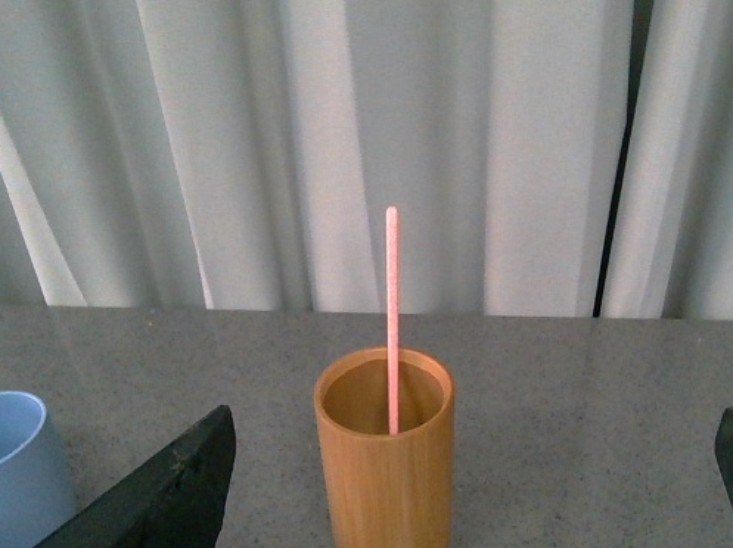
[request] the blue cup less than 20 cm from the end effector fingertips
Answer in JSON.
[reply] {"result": false}
